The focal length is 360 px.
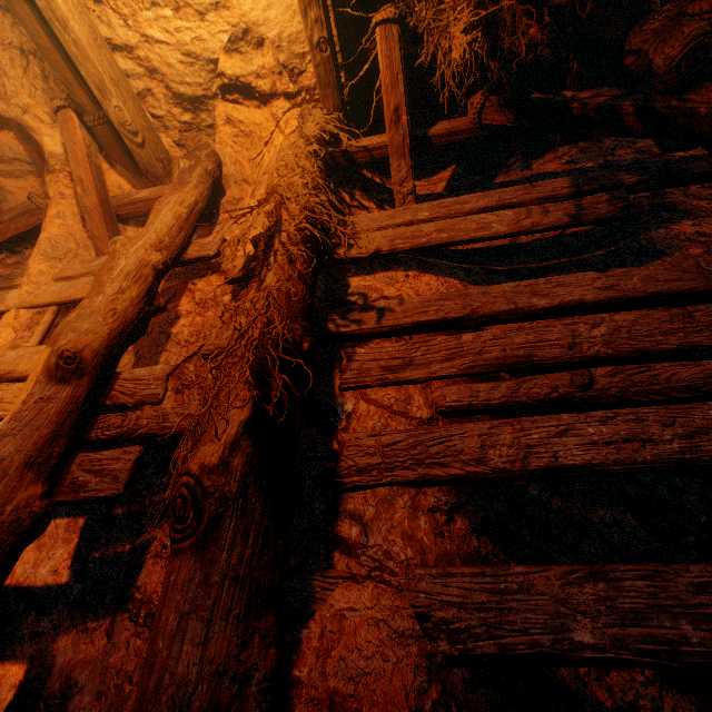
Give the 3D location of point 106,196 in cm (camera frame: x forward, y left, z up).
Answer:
(314, 220, 141)

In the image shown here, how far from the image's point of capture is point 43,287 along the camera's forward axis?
284 cm

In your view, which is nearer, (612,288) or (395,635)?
(395,635)

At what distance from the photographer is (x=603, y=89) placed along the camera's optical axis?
2594 mm

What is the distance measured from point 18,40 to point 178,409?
3337 mm

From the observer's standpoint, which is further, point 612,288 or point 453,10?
point 453,10

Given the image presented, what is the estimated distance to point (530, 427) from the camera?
1.43 m

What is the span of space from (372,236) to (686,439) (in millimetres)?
1953

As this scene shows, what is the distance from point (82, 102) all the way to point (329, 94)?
2.05m

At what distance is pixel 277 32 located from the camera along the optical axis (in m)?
2.81

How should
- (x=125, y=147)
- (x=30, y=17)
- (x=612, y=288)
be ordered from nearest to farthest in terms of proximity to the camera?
(x=612, y=288)
(x=30, y=17)
(x=125, y=147)

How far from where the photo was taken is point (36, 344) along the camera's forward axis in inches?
100.0

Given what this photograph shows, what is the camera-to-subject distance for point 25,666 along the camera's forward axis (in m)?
1.60

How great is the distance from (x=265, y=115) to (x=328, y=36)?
0.92 m

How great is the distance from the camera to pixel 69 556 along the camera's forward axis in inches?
75.5

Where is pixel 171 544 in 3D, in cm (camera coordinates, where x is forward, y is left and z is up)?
(106, 55, -56)

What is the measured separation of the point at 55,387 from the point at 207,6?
290cm

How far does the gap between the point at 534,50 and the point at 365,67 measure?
4.65ft

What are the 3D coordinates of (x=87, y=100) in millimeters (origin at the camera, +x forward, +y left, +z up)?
(2908, 2195, 2086)

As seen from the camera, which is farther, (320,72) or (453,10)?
(320,72)

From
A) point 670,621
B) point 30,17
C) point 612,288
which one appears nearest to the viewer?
point 670,621

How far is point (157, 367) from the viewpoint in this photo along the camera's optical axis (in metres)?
2.01

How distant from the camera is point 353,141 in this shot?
2887mm
